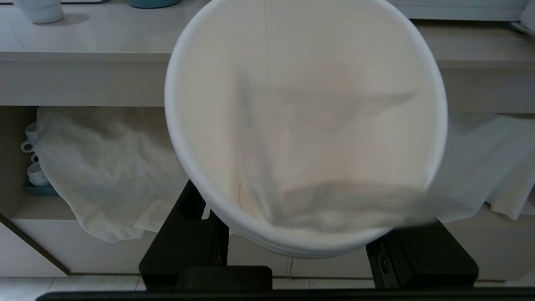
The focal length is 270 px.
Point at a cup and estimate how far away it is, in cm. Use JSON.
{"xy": [38, 179], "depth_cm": 79.7}
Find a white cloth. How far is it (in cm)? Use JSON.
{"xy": [112, 167], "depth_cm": 74.4}
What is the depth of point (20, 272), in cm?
98.2
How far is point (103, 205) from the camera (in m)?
0.775
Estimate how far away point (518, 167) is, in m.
0.710
